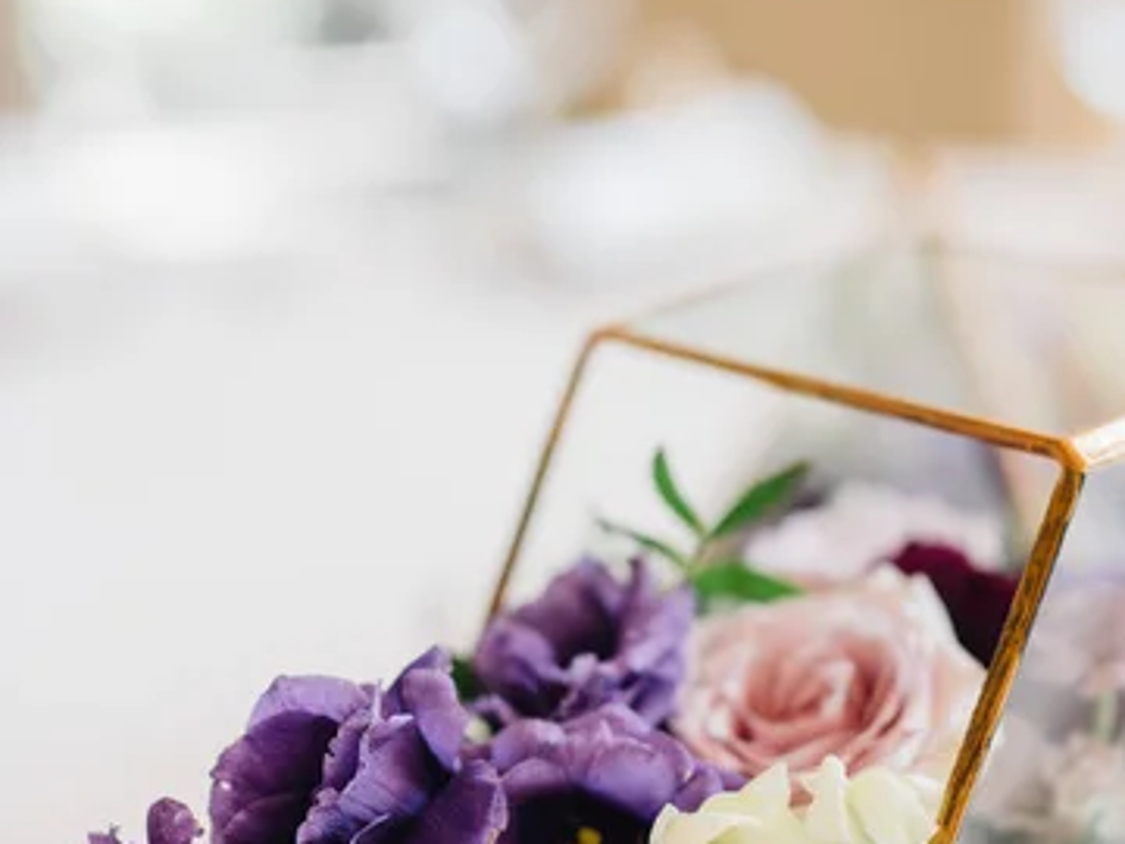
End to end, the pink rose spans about 56 mm.
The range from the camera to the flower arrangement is 552 mm.
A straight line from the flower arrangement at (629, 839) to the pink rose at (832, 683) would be 54 mm long.
